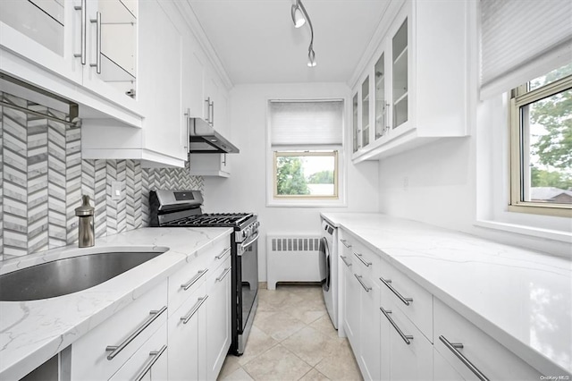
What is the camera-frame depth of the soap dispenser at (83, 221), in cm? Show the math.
Opposite edges: (84, 194), (85, 247)
Actual size across the line of sight ≈ 24.6 cm
Size in the image = √((85 - 84)² + (247 - 194)²) = 53 px
Focal length ≈ 250 px
Distance = focal length · actual size / size in the image = 250 · 24.6 / 53 = 116.0 cm
